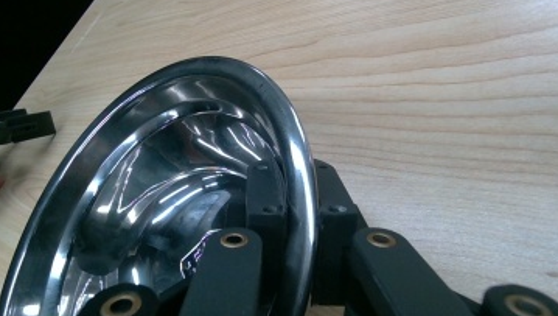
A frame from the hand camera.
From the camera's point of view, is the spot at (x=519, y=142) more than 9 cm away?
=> Yes.
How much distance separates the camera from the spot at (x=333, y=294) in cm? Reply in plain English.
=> The spot at (x=333, y=294) is at a depth of 8.1 cm.
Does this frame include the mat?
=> No.
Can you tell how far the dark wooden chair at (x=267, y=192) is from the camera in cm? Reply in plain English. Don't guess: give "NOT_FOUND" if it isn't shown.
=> NOT_FOUND
